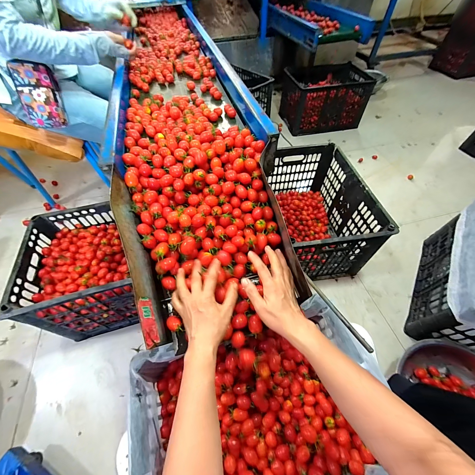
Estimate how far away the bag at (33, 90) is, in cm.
67.6
